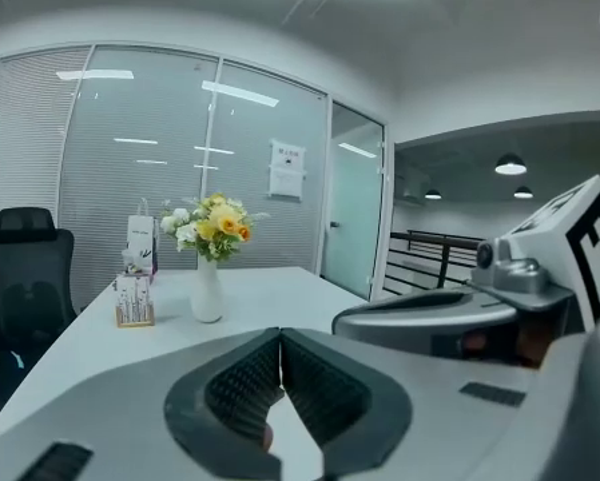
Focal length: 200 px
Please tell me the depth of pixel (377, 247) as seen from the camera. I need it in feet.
Looks like 7.7 ft.

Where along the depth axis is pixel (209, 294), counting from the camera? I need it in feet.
Roughly 1.7 ft from the viewpoint.

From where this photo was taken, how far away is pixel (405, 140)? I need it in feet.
Somewhere near 7.2 ft.

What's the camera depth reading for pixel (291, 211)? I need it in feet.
Roughly 5.8 ft from the viewpoint.

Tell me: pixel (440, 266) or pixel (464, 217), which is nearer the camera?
Pixel (440, 266), I think.

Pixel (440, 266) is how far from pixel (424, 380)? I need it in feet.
About 8.7 ft apart.

